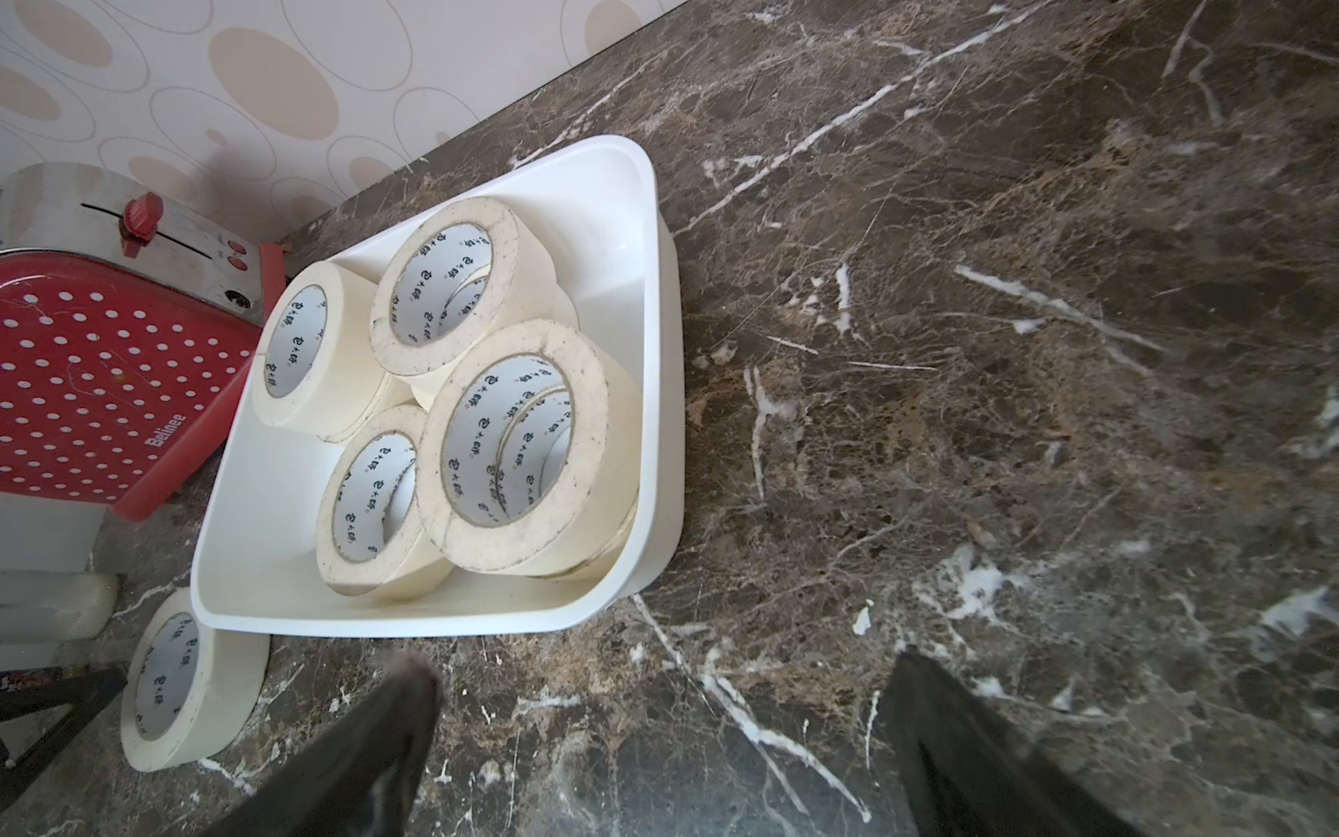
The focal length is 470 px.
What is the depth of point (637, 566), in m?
0.189
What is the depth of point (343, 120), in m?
0.512
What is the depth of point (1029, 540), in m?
0.191
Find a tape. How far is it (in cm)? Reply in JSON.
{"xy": [532, 431], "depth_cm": 27.8}
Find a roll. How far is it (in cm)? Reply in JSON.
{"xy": [188, 734], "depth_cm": 32.7}
